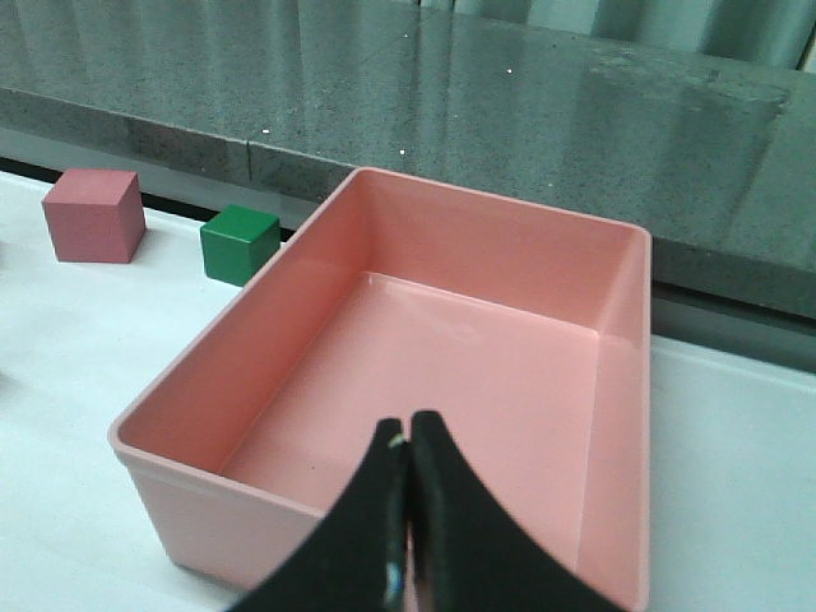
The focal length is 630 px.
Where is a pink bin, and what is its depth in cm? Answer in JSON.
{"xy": [384, 230], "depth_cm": 53.8}
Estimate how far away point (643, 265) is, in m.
0.449
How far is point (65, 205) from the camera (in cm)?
51.8
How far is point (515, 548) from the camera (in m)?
0.072
